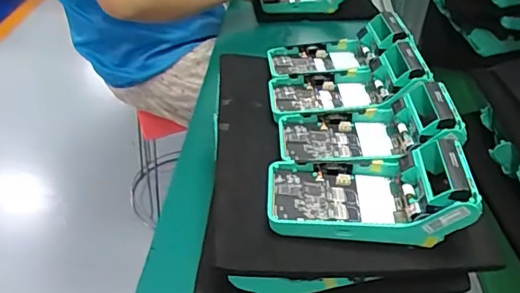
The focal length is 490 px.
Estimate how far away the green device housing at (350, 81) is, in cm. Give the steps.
Opposite edges: (269, 87), (428, 69)
Real size ≈ 18.1 cm
Size in pixels = sqrt((428 - 269)^2 + (87 - 69)^2) = 160 px
Depth = focal length * real size / size in pixels = 490 * 18.1 / 160 = 55.4 cm
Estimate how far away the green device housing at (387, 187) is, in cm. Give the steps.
Opposite edges: (267, 216), (476, 187)
Real size ≈ 18.4 cm
Size in pixels = sqrt((476 - 267)^2 + (216 - 187)^2) = 211 px
Depth = focal length * real size / size in pixels = 490 * 18.4 / 211 = 42.7 cm
